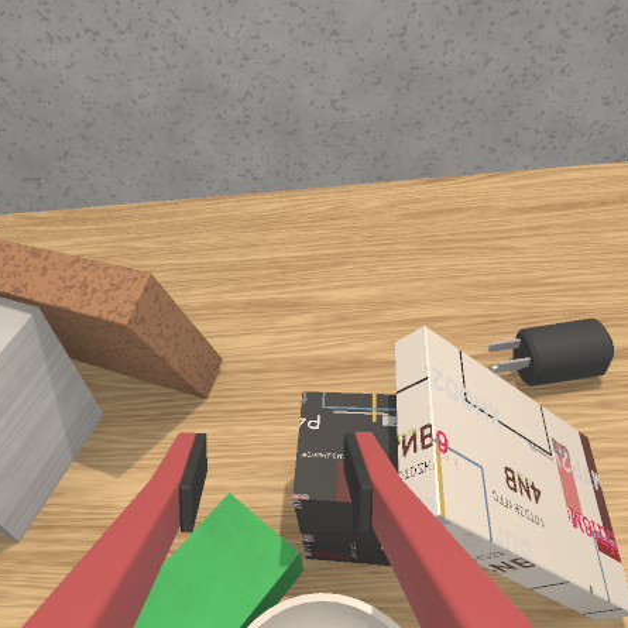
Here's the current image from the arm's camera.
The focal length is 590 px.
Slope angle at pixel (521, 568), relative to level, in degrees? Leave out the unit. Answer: 90
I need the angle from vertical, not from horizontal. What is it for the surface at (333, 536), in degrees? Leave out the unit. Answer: 0
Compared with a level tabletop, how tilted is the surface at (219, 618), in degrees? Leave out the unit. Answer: 0
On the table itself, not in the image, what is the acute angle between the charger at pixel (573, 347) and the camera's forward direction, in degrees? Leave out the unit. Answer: 86
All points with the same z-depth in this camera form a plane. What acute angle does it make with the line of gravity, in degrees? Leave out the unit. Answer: 49
